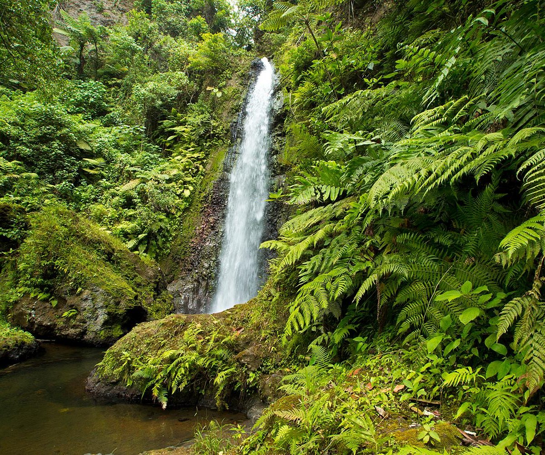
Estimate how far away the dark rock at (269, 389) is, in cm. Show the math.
Edge pixels: (271, 374), (271, 402)
Actual span ≈ 31.1 cm
Apparent span = 402 - 374 = 28 px
Focal length ≈ 280 px
Distance = focal length × actual span / apparent span = 280 × 31.1 / 28 = 311.0 cm
